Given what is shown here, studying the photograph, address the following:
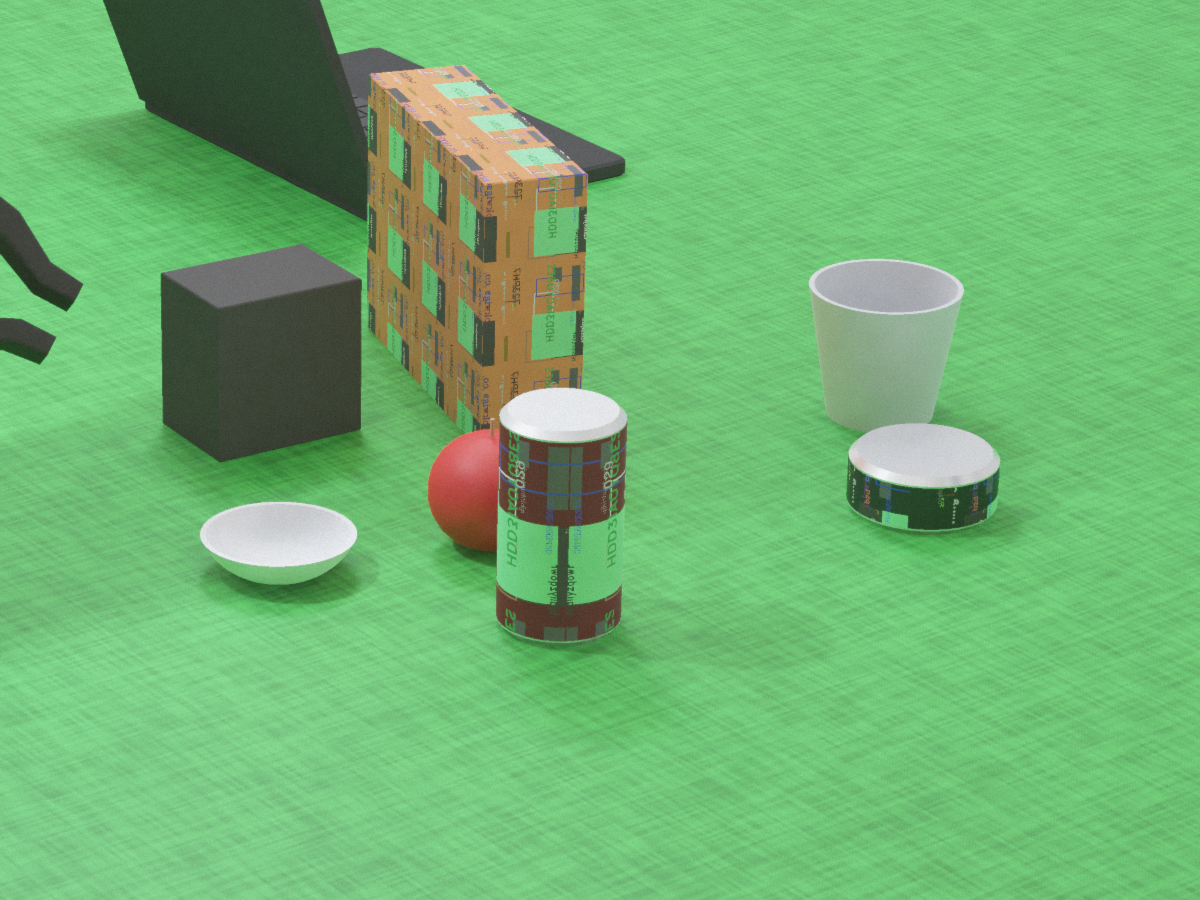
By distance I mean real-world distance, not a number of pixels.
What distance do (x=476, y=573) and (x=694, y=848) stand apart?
0.324 metres

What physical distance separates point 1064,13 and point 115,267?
902 mm

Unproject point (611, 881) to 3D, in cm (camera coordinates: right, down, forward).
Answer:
(0.5, 20.1, 195.5)

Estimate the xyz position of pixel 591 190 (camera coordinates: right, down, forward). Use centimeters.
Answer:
(-0.6, -17.6, 283.6)

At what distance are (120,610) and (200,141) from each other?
0.759 m

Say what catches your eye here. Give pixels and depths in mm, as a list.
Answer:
- can (923, 479): 2313 mm
- cup (883, 339): 2425 mm

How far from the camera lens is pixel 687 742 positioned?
208.8 cm

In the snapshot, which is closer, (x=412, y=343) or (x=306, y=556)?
(x=306, y=556)

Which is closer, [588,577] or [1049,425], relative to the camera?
[588,577]

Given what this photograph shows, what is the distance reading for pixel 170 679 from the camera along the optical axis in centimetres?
213.7

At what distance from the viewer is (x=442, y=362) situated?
8.078 feet

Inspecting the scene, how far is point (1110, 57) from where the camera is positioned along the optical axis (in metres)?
3.140

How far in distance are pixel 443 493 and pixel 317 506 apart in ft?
0.243

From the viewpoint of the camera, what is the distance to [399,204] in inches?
98.53

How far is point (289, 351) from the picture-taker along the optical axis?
7.854ft

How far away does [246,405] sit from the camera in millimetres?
2390

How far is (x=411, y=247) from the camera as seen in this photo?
249.1 centimetres

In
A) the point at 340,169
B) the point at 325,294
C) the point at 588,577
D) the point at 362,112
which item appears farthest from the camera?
the point at 362,112
